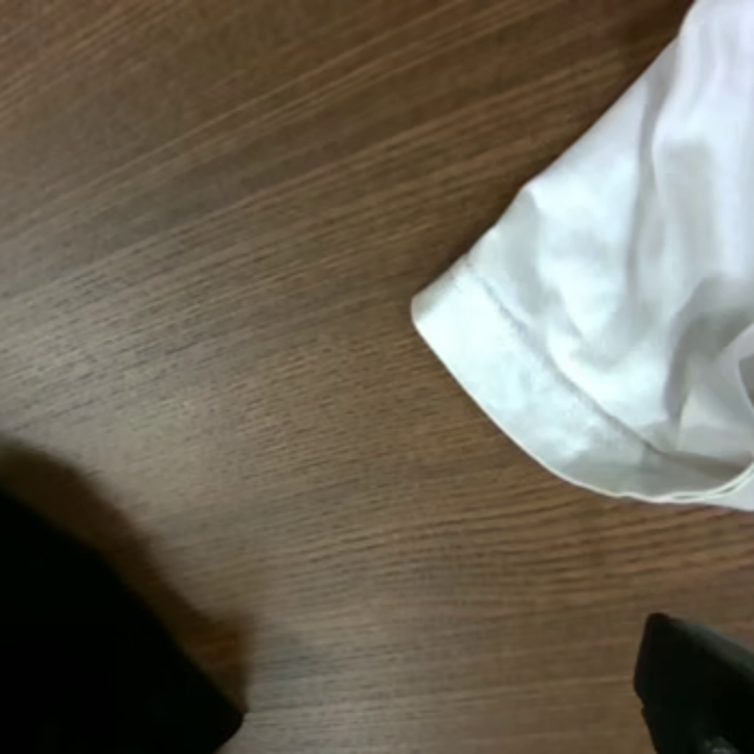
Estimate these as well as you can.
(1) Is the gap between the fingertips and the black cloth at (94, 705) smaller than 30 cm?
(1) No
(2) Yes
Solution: (2) Yes
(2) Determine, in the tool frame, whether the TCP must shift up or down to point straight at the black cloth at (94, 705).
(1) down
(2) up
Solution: (1) down
